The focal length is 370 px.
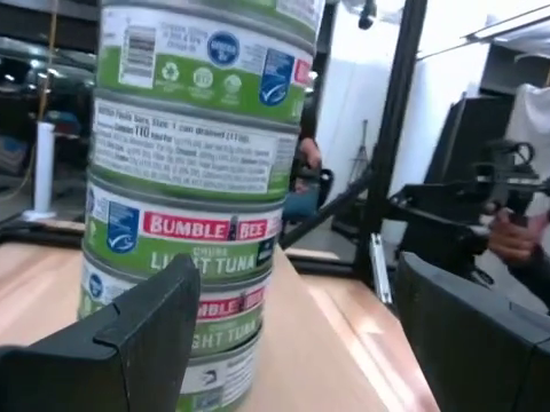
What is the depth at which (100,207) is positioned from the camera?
0.149m

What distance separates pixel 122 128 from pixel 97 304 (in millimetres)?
76

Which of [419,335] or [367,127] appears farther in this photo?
[367,127]

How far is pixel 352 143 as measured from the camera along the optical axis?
147.43 inches

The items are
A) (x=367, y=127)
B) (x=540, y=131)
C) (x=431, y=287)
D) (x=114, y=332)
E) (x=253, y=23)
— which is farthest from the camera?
(x=367, y=127)

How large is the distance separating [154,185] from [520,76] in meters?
4.326

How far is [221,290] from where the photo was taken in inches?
6.12

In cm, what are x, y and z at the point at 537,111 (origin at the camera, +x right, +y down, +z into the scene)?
(137.5, -49.5, 198.1)

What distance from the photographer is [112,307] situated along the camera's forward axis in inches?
2.79

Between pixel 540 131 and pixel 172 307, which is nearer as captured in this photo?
pixel 172 307

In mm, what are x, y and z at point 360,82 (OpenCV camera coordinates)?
(823, -1196, 3642)

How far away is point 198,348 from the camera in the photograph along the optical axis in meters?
0.156

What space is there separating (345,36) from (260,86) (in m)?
3.951

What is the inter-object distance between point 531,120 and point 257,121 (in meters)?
2.322

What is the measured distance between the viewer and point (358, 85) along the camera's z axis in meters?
3.650

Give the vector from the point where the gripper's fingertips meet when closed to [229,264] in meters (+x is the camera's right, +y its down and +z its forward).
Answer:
(-0.025, 0.005, 0.045)

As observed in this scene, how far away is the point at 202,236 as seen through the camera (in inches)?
5.75

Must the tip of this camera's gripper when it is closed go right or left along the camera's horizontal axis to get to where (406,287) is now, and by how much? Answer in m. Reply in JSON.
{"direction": "right", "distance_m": 0.028}

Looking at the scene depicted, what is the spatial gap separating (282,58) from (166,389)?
0.397 feet

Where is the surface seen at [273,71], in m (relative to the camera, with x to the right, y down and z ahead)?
(-0.001, -0.052, 0.144)

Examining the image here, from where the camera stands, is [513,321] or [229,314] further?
[229,314]

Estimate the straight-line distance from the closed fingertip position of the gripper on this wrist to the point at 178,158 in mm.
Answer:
63

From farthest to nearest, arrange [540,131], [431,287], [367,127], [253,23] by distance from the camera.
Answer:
[367,127], [540,131], [253,23], [431,287]

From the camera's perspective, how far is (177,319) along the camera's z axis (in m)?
0.083

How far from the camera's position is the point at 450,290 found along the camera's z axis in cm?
8.0

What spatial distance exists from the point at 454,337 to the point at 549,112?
2382 mm

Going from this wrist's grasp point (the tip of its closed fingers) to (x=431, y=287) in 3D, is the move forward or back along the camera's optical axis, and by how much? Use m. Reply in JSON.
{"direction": "back", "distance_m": 0.024}
